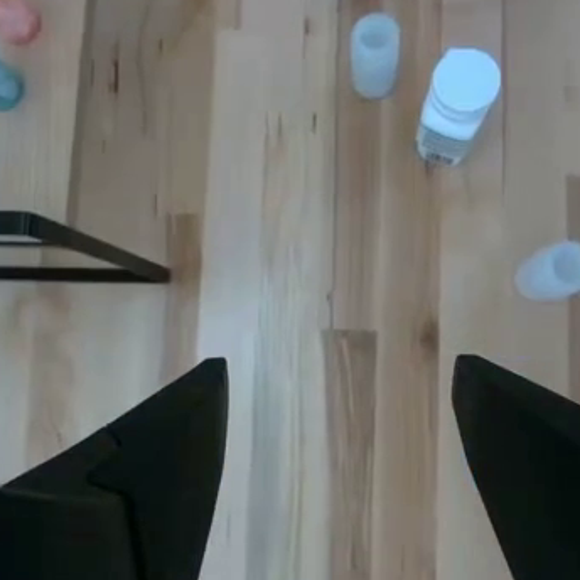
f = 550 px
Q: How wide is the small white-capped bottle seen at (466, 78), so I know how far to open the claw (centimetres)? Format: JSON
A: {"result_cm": 3.6}
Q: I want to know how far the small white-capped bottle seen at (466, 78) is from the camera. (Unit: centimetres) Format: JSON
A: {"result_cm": 32.1}
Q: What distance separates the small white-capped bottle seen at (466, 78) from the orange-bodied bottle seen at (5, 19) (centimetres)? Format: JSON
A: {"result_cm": 25.2}
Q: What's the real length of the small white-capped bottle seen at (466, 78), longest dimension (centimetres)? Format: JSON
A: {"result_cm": 7.9}
